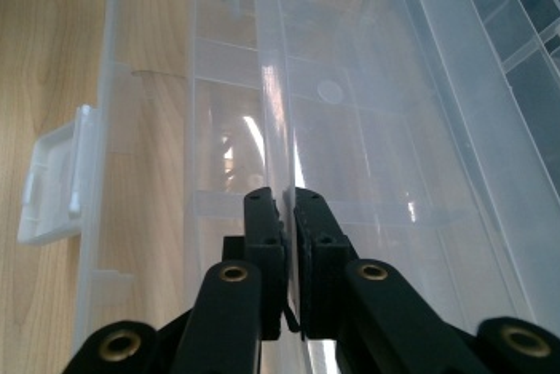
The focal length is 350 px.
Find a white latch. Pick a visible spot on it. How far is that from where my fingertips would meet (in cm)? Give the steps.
Where the fingertips would meet: pixel (278, 212), depth ≈ 11.2 cm
White latch: pixel (58, 176), depth ≈ 19.8 cm
Forward = object depth − fingertip depth = 19.8 − 11.2 = 8.6 cm
Right of the fingertips ≈ -11.9 cm
Down from the fingertips ≈ -1.5 cm
Straight-line distance = √(forward² + right² + down²) = √(8.6² + (-11.9)² + (-1.5)²) = 14.8 cm
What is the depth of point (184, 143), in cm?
31.1
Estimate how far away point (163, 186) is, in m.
0.287
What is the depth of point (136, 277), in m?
0.251
